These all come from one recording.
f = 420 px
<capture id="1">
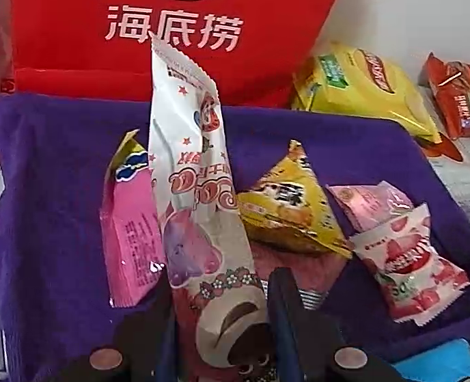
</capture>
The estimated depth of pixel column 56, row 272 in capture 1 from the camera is 206mm.
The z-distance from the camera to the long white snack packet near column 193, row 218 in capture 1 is 107mm.
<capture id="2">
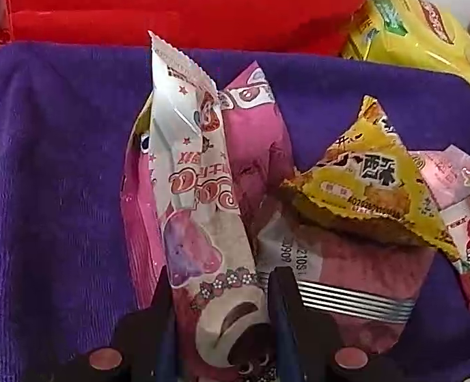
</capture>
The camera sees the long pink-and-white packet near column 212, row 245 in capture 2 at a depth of 104mm.
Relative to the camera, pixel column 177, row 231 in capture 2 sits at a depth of 104mm.
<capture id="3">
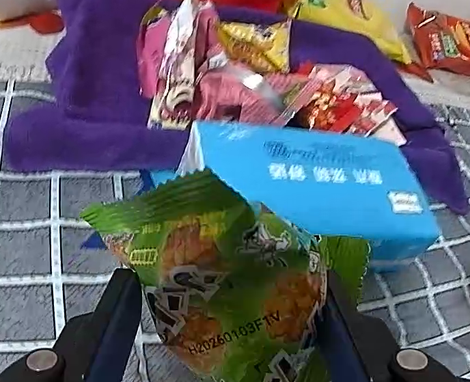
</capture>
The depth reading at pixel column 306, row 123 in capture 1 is 343mm.
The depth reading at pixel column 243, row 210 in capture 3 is 96mm.
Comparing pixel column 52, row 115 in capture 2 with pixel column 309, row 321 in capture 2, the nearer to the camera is pixel column 309, row 321 in capture 2.
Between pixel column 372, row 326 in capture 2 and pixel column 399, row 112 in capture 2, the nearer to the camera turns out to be pixel column 372, row 326 in capture 2.
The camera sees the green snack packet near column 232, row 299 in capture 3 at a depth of 101mm.
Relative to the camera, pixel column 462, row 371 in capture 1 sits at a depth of 190mm.
